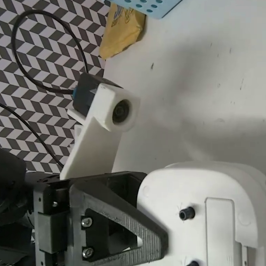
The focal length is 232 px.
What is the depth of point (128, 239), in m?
0.161
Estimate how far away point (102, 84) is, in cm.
18.3
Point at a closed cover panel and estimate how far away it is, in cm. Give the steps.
Position in the image: (220, 256)
Endpoints: (207, 258), (240, 257)
Apparent size = √((240 - 207)² + (258 - 257)²) = 33 px
Actual size ≈ 1.6 cm
Distance from the camera = focal length × actual size / apparent size = 232 × 1.6 / 33 = 11.2 cm
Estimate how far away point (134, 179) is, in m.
0.191
